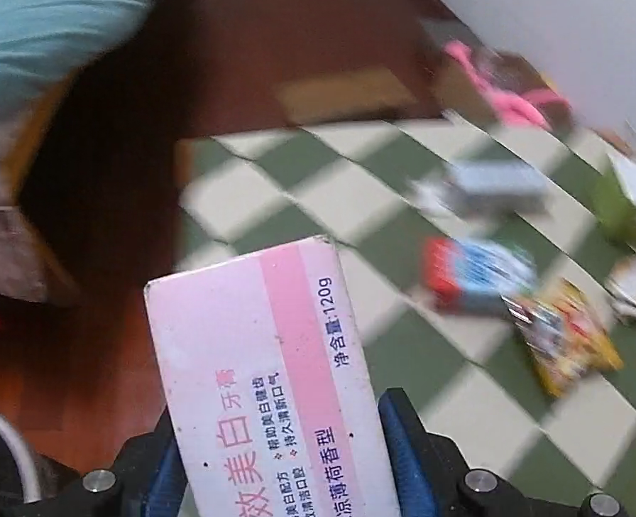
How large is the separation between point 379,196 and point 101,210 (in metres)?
0.80

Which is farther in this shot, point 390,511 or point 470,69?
point 470,69

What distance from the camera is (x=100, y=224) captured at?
0.93 meters

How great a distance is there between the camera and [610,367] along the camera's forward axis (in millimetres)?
300

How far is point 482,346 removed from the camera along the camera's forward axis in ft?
1.04

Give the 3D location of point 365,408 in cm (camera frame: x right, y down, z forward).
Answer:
(1.0, 3.2, 8.9)

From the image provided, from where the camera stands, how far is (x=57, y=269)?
71.8 cm

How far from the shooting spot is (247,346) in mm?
91

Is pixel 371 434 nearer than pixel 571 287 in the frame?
Yes

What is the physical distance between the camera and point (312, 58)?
1.33m

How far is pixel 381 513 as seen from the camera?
8.4 cm

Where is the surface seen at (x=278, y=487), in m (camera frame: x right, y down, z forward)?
(-0.008, 0.049, 0.084)

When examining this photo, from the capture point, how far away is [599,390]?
290 millimetres

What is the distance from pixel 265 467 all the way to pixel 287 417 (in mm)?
12

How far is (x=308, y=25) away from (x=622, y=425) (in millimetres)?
1605

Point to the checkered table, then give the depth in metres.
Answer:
(463, 391), 0.296 metres

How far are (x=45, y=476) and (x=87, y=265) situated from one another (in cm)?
55.0

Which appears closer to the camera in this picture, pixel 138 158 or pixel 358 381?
pixel 358 381
